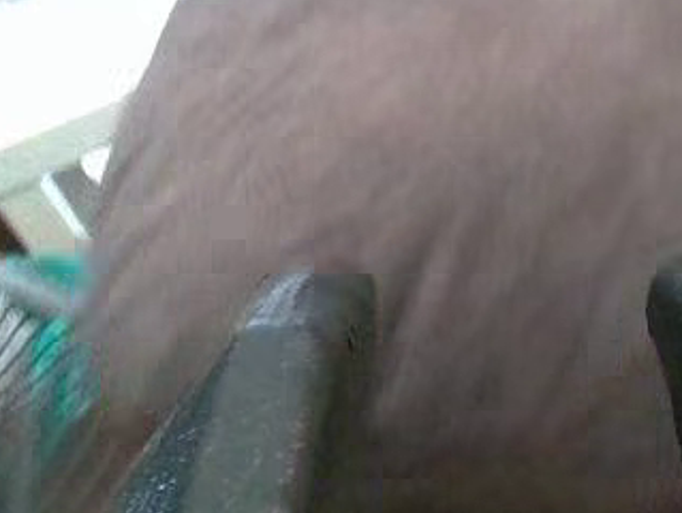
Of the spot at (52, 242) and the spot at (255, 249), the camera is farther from the spot at (52, 242).
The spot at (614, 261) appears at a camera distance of seventeen centimetres.
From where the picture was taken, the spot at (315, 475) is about six centimetres away.
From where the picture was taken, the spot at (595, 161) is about seventeen centimetres away.
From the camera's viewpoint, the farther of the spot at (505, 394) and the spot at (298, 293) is the spot at (505, 394).
